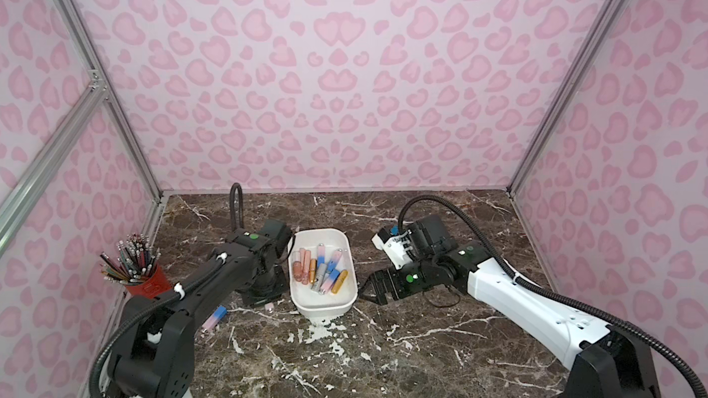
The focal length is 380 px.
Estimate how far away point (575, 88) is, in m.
0.966
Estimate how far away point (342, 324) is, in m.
0.945
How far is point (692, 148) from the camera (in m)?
0.694
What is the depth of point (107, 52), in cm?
92.5
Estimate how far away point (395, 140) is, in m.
1.137
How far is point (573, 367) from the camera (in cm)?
44.1
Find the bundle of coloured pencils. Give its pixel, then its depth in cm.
(136, 259), 88.6 cm
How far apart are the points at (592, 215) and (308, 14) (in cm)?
86.0
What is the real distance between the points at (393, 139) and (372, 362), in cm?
64.1
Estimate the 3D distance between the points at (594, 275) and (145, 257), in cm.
110.8
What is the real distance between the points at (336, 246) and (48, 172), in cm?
69.5
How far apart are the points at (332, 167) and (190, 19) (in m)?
0.567
